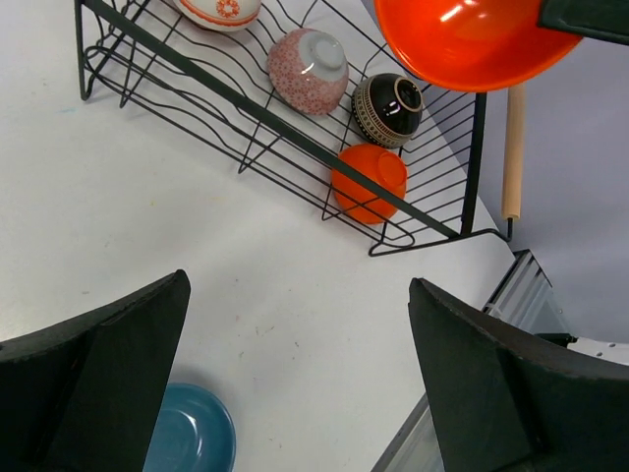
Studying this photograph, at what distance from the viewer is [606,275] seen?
2.224ft

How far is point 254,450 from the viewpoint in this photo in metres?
0.396

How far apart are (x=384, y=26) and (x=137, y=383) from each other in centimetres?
19.9

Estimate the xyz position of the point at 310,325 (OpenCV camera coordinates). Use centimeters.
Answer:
(-0.4, 10.5, 46.4)

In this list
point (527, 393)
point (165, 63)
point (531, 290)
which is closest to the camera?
point (527, 393)

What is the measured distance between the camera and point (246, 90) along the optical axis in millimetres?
488

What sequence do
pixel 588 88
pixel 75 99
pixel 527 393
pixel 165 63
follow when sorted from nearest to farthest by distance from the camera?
1. pixel 527 393
2. pixel 75 99
3. pixel 165 63
4. pixel 588 88

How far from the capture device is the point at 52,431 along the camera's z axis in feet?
0.241

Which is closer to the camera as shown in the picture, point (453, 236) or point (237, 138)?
point (453, 236)

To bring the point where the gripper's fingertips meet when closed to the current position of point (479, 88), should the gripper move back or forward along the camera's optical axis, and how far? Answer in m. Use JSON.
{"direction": "forward", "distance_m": 0.050}

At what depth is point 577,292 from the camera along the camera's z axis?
2.398ft

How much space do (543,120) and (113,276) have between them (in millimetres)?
653

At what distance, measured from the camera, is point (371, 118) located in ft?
1.738

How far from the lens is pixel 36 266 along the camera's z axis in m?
0.335

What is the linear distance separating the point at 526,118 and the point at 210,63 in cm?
50.2

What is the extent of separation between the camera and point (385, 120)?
52.7 cm

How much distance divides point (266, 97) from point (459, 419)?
0.477 meters

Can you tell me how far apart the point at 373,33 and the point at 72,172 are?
52.5cm

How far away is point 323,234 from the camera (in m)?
0.505

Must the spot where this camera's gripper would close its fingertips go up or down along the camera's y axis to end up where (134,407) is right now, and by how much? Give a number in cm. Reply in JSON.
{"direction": "down", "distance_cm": 2.9}

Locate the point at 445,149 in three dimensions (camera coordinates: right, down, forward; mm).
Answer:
(239, -159, 690)

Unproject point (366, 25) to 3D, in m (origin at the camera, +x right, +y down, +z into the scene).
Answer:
(0.090, -0.362, 0.647)

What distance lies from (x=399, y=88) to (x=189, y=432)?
0.484 metres

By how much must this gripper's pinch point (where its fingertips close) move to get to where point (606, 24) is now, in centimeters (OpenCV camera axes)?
(13.2, -11.0, 1.4)

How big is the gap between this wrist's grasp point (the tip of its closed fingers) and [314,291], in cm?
33.3

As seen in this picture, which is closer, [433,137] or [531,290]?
[433,137]

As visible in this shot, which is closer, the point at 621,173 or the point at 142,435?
the point at 142,435
